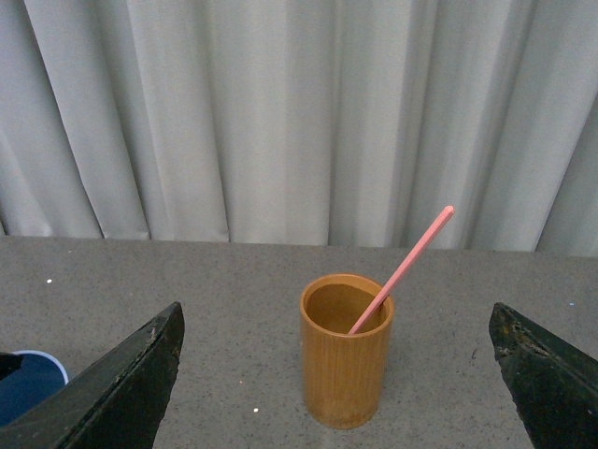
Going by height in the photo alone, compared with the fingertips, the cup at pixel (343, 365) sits lower.
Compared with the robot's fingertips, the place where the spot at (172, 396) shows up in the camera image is lower.
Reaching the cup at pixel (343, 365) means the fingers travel 28 mm to the right, 184 mm down and 136 mm forward.
